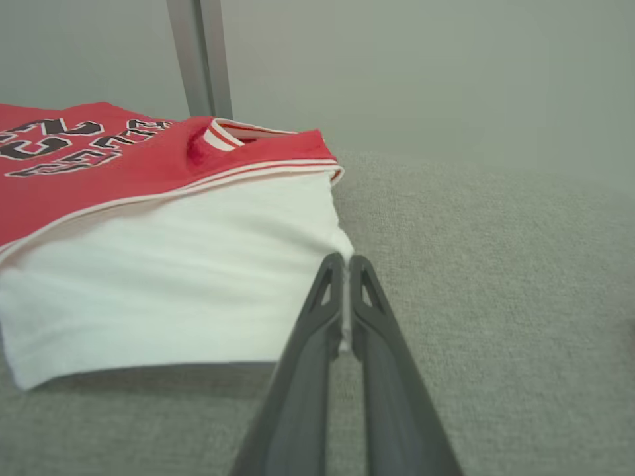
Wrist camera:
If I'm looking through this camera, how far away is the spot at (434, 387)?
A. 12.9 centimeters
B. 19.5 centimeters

A

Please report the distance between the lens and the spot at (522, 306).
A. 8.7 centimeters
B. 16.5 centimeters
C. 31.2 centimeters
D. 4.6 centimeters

B

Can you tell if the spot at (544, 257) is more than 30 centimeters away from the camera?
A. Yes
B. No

B

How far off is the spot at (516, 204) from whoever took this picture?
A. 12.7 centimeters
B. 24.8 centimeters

B

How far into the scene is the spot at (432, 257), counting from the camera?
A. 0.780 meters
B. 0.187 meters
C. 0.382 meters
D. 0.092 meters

B

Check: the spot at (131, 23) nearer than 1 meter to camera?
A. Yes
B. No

A

